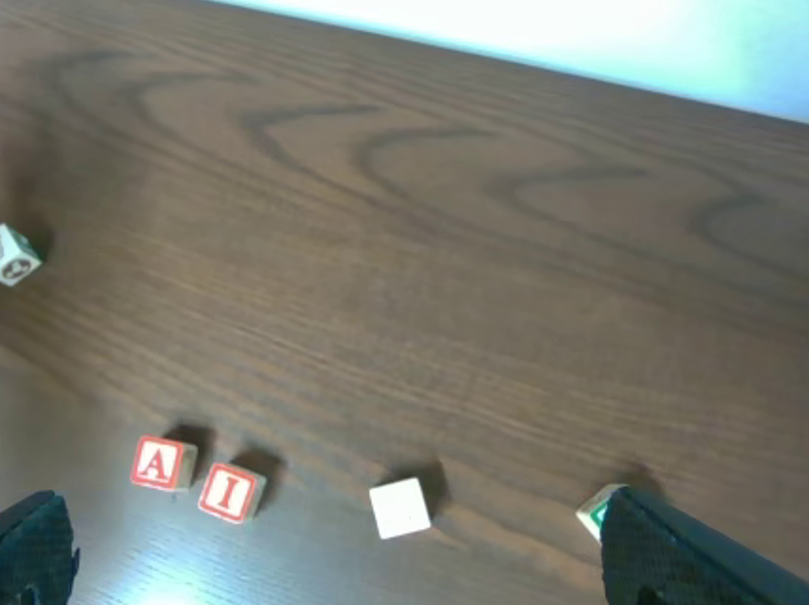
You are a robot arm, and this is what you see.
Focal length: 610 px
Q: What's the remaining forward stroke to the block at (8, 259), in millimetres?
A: 352 millimetres
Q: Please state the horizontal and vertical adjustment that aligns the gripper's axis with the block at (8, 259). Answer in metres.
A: left by 0.238 metres, down by 0.079 metres
